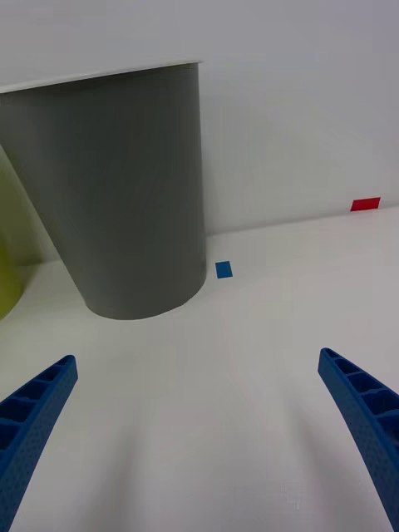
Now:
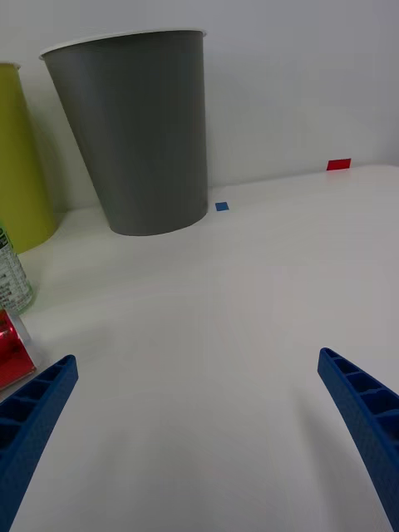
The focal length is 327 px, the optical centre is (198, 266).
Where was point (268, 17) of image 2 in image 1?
[285, 31]
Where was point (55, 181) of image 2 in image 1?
[22, 230]
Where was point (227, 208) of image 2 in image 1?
[229, 272]
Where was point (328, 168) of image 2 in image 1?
[352, 209]
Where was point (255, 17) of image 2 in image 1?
[268, 32]
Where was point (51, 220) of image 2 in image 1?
[14, 287]
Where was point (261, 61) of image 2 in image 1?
[274, 87]
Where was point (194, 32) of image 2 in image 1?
[187, 65]
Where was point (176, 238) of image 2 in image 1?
[165, 326]
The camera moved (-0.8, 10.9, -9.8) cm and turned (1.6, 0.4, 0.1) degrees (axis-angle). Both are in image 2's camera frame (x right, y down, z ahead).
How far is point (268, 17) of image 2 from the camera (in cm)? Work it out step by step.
Same point in image 1: (285, 31)
Lens distortion: too large to triangulate
Depth ≈ 47.2 cm
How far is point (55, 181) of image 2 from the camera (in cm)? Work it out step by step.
Same point in image 1: (22, 230)
Lens distortion: small
Without the rotation = (22, 230) rotated by (-1.6, -0.4, -0.1) degrees = (19, 239)
Shift in y = 239 − 181 = 58 px
Pixels from centre = 239 − 266 = -27 px
Depth = (focal length × move down − pixels from centre × move ahead) ÷ shift = (327 × 10.9 − (-27) × (-9.8)) ÷ 58 = (3564.3 − 264.6) ÷ 58 = 3299.7 ÷ 58 = 56.9 cm
